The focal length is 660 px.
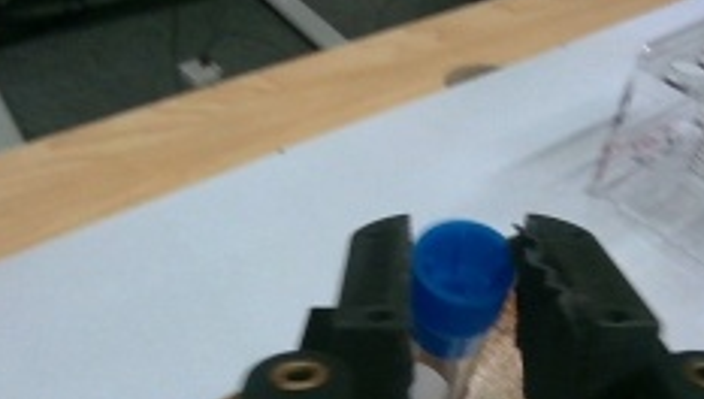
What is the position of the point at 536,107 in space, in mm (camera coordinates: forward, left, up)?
(354, -100, 50)

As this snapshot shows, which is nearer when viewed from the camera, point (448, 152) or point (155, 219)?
point (155, 219)

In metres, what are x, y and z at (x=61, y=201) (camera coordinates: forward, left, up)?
(0.319, 0.135, -0.001)

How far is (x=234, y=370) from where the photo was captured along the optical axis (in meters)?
0.226

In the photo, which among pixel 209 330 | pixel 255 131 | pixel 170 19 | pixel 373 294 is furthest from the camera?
pixel 170 19

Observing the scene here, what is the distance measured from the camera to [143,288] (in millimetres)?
253

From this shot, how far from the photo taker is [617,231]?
0.282 m

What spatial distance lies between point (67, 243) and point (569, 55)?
29.7 cm

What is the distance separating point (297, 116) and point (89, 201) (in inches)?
4.69

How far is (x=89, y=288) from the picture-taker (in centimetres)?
25.3

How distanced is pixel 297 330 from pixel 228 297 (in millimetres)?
31

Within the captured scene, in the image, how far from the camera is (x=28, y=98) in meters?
1.452

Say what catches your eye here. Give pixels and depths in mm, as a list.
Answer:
- upright blue-capped tube (460,285): 87 mm

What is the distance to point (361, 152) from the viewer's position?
0.320 m

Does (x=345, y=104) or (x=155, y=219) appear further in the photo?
(x=345, y=104)

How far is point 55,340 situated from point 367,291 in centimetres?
19.3

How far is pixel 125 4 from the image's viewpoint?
1.785 meters

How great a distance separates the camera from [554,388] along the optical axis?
0.074 metres
